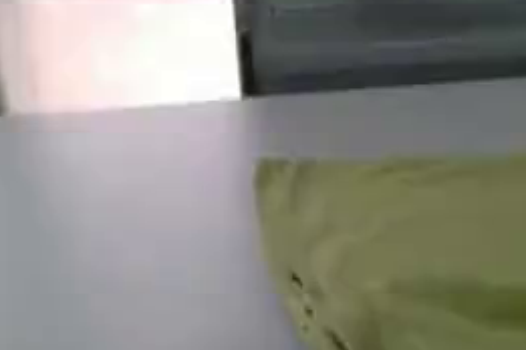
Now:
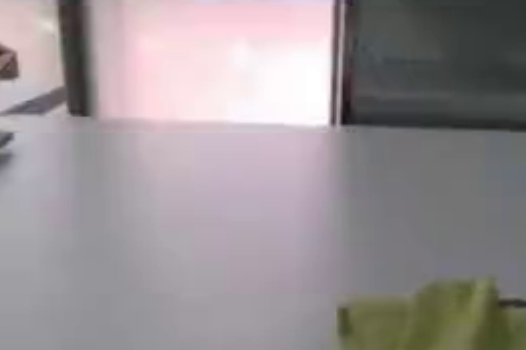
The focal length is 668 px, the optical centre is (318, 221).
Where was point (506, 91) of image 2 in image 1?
[405, 35]
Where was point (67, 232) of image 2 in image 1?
out of view
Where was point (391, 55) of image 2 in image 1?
[292, 7]
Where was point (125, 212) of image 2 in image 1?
[30, 217]
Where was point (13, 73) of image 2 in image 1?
out of view
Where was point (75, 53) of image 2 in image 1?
out of view
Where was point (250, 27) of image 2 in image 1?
out of view
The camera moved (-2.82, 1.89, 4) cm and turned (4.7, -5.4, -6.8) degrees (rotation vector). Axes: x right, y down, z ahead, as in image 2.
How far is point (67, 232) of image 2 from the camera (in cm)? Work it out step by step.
Same point in image 1: out of view, so can't triangulate
Depth ≈ 36.8 cm
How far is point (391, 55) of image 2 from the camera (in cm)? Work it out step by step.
Same point in image 1: (292, 7)
Lens distortion: small
Without the rotation = (292, 7) rotated by (-4.7, 5.4, 6.8) degrees = (377, 68)
Disparity in x = 377 − 391 = -14 px
Pixels from centre = 377 − 318 = 59 px
Depth = (focal length × move right − pixels from centre × move ahead) ÷ disparity = (668 × (-2.82) − 59 × 4) ÷ (-14) = (-1883.76 − 236) ÷ (-14) = -2119.76 ÷ (-14) = 151.4 cm
